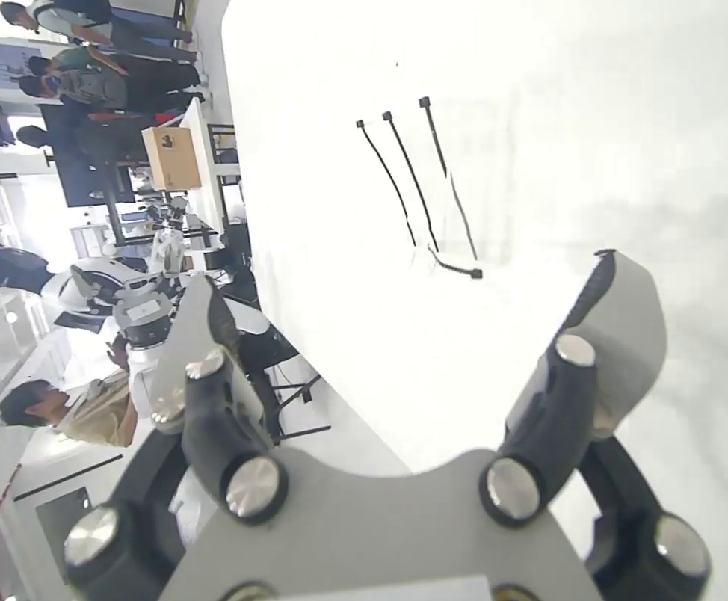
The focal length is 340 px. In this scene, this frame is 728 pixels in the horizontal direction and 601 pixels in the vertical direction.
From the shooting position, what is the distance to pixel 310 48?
1.024 feet

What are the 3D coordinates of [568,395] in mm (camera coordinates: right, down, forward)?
(44, 20, 69)

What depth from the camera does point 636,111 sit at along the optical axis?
103mm

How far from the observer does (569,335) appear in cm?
7.6

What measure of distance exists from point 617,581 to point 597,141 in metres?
0.138

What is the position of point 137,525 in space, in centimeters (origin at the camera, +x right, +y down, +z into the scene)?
(-4.2, 4.1, 7.7)

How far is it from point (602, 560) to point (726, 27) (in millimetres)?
152

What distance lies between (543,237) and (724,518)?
0.131 metres

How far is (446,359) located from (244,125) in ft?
1.837

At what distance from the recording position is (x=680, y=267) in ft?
0.364

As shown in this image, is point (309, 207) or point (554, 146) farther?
point (309, 207)

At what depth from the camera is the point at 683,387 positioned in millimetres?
125

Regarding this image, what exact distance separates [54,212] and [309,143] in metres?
5.009

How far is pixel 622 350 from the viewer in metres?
0.074

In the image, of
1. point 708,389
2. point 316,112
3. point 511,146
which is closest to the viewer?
point 708,389

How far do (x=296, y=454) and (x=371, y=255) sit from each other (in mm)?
258

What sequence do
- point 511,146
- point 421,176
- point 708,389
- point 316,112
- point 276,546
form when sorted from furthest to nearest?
1. point 316,112
2. point 421,176
3. point 511,146
4. point 708,389
5. point 276,546

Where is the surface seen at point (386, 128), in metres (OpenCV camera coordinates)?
(0.017, -0.133, 0.238)

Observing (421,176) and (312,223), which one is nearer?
(421,176)

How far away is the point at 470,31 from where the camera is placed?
0.148 metres

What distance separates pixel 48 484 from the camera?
14.278ft

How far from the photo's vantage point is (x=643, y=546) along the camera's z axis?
65 millimetres
